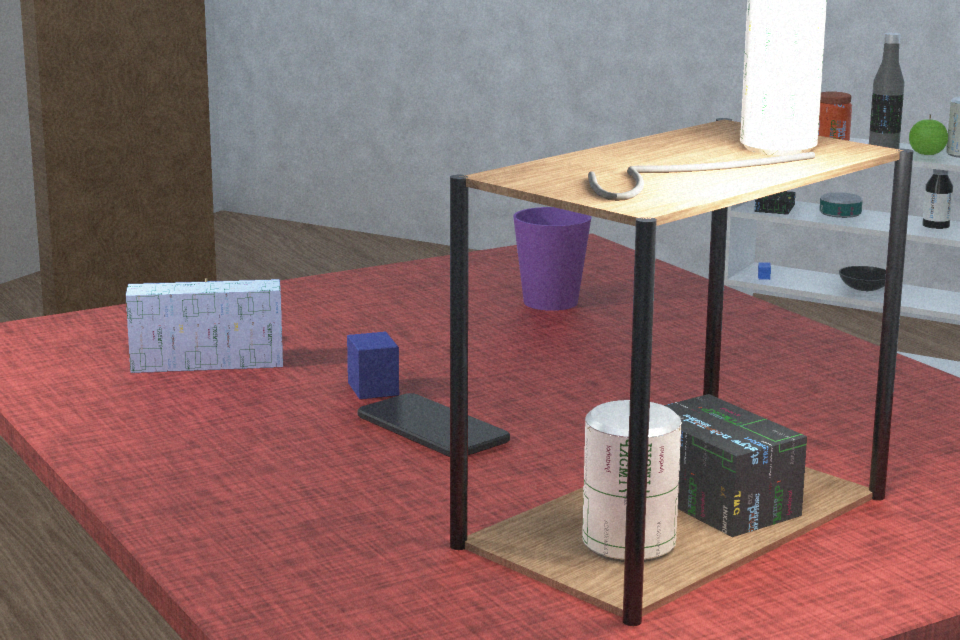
1. Tell me how far into the scene the phone at pixel (429, 423) sits, measured from the camera. (Unit: m)
Around 1.62 meters
2. Tell me how far into the scene point (573, 448) sits, measured from the camera. (Unit: m)
Around 1.58 meters
3. Tell me how far into the scene the box at pixel (204, 326) sits, measured from the camera. (Unit: m)
Around 1.77 meters
